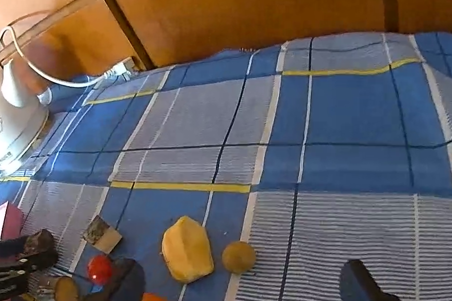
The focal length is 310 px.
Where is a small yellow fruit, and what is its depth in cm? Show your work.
Position in the image: (237, 256)
Edges: (222, 257), (255, 257)
Size in pixels = 255 - 222 = 33 px
Physical size ≈ 2.4 cm
Distance = focal length · physical size / size in pixels = 310 · 2.4 / 33 = 22.5 cm
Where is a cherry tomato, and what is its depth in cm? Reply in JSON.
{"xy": [98, 269], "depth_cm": 23.5}
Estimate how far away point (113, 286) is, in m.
0.087
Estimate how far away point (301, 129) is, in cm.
28.2
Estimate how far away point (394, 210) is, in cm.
20.8
